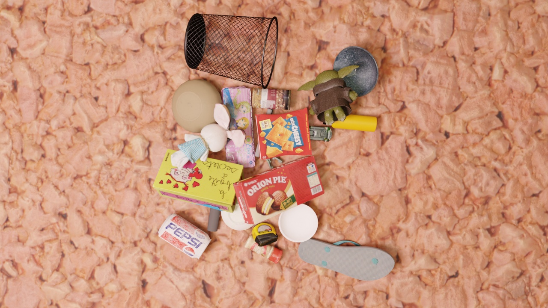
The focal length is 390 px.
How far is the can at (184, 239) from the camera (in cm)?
111.5
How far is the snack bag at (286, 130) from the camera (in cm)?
108.8
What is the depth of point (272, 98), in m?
1.066
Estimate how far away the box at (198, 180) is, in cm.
107.1
